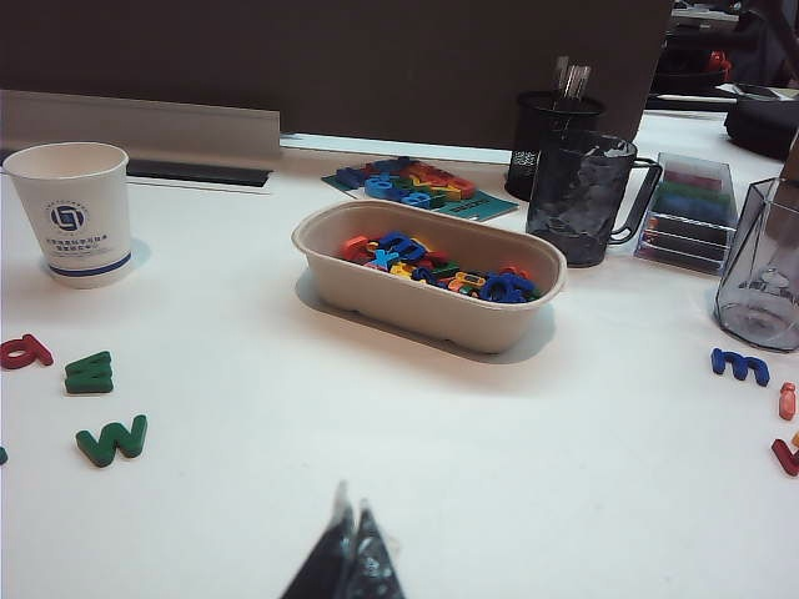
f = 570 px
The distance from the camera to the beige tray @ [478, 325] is 0.349 m.
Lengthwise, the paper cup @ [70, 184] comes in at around 0.101 m.
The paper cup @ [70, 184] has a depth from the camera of 0.358 m.
